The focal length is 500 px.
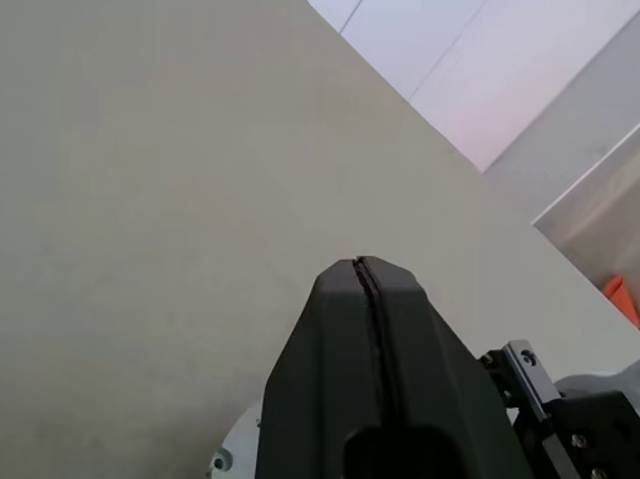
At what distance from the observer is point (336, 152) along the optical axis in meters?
0.434

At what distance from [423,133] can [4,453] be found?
0.581m

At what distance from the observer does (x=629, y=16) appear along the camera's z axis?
3.362 feet

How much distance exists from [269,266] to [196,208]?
0.166ft

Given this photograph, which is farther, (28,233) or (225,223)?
(225,223)

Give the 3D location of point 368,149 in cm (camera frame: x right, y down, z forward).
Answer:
(4.7, -8.7, 48.2)

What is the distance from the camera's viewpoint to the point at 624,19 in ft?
3.351

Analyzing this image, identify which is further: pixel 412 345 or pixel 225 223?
pixel 225 223

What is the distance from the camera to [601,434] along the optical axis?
0.151 metres

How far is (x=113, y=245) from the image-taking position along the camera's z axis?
0.218 metres

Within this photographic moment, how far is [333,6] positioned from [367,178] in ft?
1.596

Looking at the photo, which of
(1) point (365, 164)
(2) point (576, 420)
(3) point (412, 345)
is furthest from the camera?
(1) point (365, 164)

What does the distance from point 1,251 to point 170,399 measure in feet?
0.282

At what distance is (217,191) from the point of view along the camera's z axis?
0.952 ft

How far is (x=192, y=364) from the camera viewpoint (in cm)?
19.9

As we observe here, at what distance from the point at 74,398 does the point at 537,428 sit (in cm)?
15.2

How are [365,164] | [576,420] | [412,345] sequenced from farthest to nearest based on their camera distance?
[365,164] → [576,420] → [412,345]

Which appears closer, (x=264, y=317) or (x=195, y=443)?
(x=195, y=443)

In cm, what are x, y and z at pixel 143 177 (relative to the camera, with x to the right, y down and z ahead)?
(-9.4, -3.3, 26.1)

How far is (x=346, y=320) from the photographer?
0.237 ft

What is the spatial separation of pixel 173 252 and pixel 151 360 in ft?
0.203

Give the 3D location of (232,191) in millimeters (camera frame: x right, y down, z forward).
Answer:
(-53, -29, 299)

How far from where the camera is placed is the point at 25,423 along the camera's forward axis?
15.1 cm
